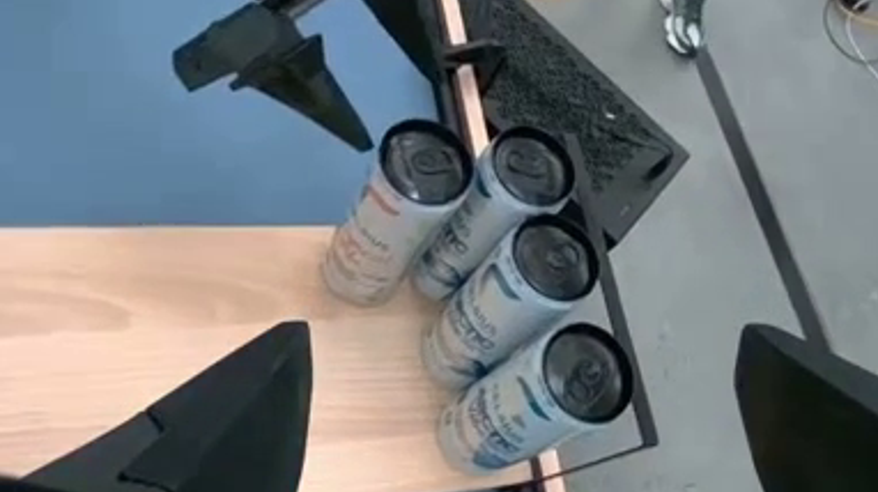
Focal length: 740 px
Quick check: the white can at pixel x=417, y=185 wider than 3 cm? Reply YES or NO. YES
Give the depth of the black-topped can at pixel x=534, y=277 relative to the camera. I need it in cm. I'd say 40.5 cm.
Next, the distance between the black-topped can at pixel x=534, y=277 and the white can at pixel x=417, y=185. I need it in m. approx 0.081 m
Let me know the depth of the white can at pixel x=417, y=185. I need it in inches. That's 16.0 in.
